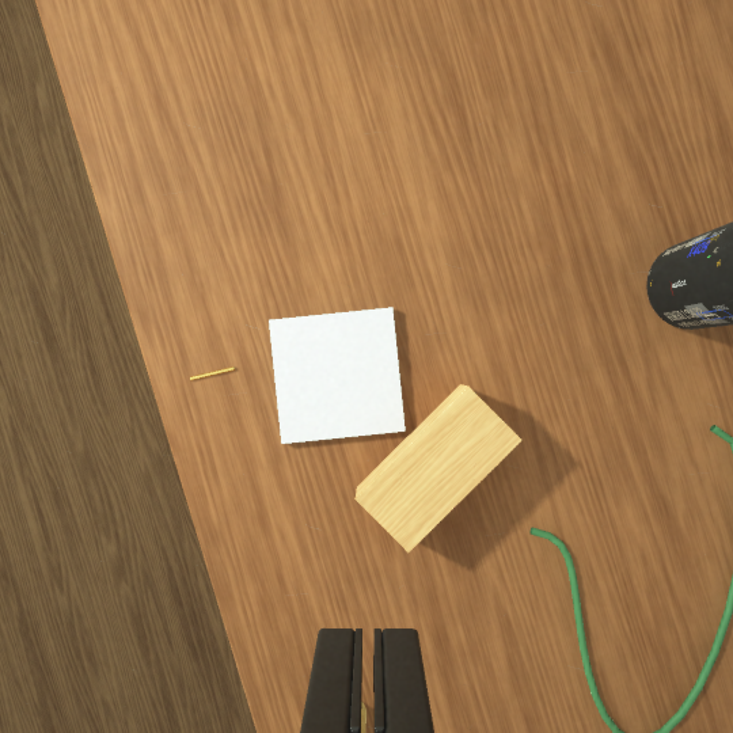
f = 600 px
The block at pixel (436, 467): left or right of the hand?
Right
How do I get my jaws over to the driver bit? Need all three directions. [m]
Left: 0.120 m / up: 0.044 m / forward: 0.330 m
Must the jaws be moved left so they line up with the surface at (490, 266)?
No
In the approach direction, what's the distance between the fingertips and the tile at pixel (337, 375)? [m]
0.323 m
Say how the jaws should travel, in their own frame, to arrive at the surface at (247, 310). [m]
Left: 0.094 m / up: 0.092 m / forward: 0.334 m
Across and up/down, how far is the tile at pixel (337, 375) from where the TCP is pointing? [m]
Left: 0.025 m / up: 0.043 m
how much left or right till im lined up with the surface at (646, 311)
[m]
Right: 0.211 m
